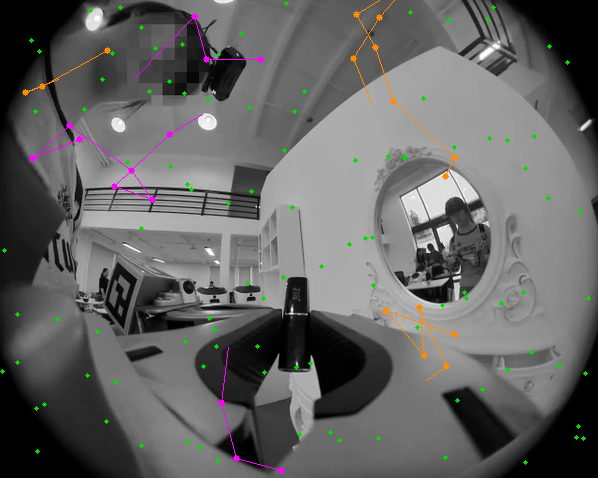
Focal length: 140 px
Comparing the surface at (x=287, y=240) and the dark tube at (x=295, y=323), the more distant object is the surface at (x=287, y=240).
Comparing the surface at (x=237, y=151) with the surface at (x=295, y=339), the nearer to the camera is the surface at (x=295, y=339).
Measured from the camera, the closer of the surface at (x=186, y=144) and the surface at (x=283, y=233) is the surface at (x=283, y=233).
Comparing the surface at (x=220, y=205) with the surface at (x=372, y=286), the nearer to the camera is the surface at (x=372, y=286).
